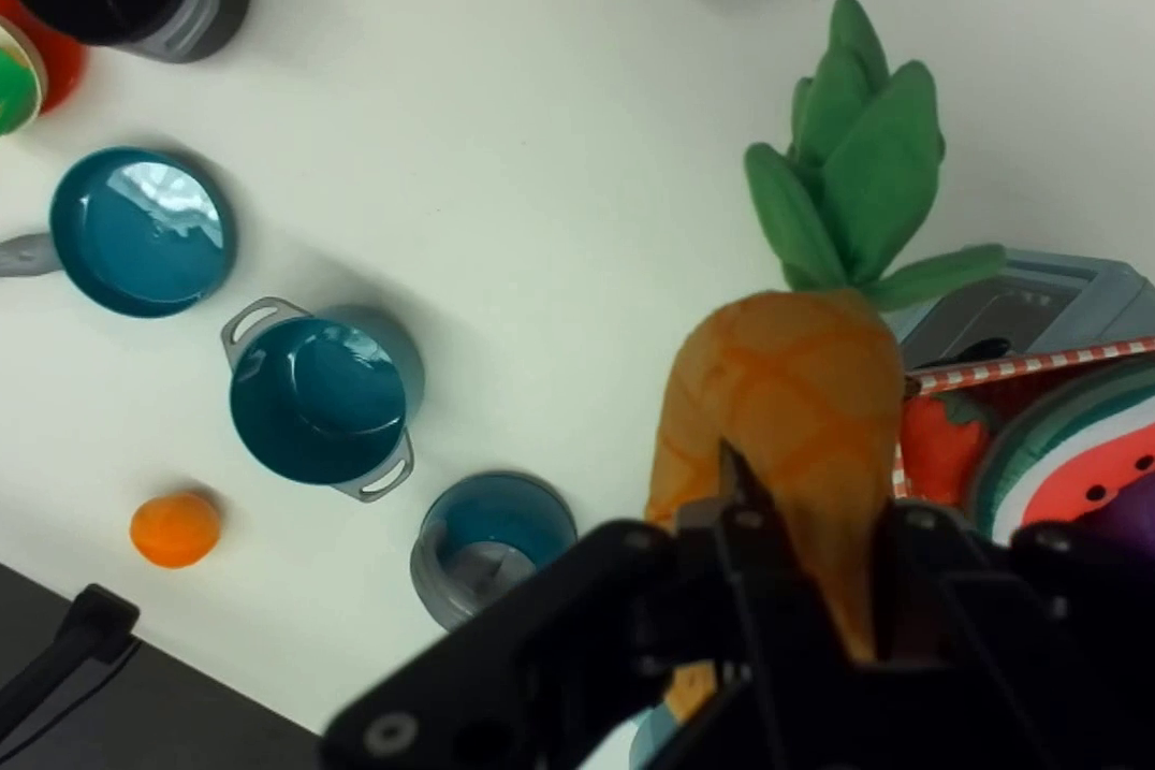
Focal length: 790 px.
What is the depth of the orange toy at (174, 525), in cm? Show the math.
Real size ≈ 5.3 cm
Endpoints: (169, 496), (182, 567)
Size in the image = √((182 - 169)² + (567 - 496)²) = 72 px
Distance from the camera = focal length × real size / size in the image = 790 × 5.3 / 72 = 58.2 cm
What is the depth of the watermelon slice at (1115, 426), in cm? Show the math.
Real size ≈ 4.8 cm
Endpoints: (1092, 372), (1137, 478)
Size in the image = √((1137 - 1092)² + (478 - 372)²) = 115 px
Distance from the camera = focal length × real size / size in the image = 790 × 4.8 / 115 = 33.0 cm
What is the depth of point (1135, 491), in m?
0.36
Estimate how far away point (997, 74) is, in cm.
57.5
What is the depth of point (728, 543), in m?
0.12
